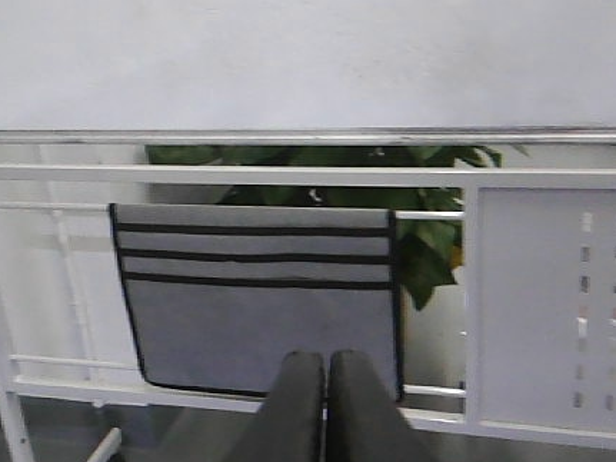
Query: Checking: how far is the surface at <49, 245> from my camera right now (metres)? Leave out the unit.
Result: 1.476
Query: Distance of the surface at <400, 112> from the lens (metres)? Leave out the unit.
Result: 0.866
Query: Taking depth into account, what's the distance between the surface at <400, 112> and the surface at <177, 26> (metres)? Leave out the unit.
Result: 0.301
